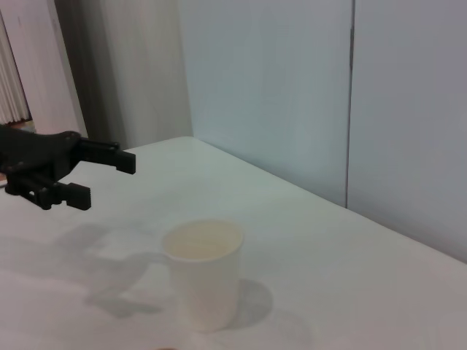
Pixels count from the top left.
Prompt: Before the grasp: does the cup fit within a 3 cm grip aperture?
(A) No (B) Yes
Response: (A)

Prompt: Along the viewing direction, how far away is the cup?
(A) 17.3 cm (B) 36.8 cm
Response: (B)

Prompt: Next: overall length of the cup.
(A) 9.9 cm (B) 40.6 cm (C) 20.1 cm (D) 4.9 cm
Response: (A)

